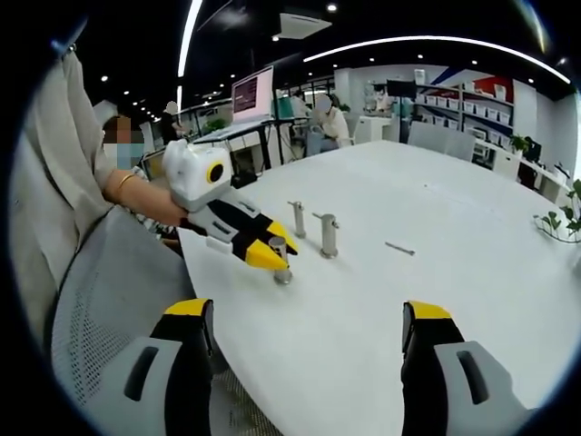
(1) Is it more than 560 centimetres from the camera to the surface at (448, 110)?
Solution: no
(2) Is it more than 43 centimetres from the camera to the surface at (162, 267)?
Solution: no
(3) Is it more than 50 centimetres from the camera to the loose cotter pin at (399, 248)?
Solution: no
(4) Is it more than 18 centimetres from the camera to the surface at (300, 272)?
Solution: yes
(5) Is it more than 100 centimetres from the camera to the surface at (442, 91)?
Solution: yes
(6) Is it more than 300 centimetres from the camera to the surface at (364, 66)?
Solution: yes
